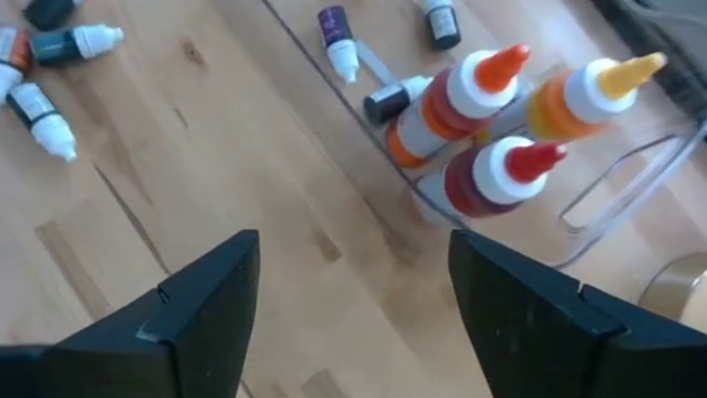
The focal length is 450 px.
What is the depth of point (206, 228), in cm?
25.7
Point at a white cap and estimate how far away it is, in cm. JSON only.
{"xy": [97, 37], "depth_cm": 25.4}
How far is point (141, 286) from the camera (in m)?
0.245
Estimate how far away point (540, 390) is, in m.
0.075
